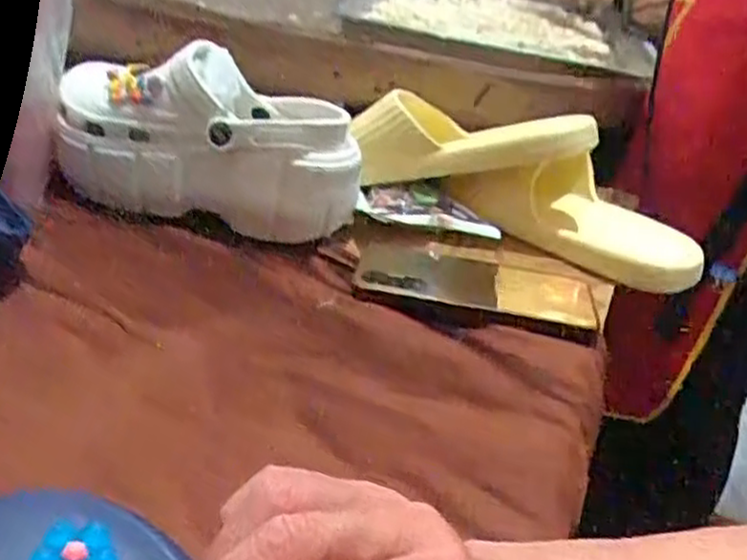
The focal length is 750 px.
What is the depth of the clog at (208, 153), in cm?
56.3
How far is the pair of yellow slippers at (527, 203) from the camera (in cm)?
59.7
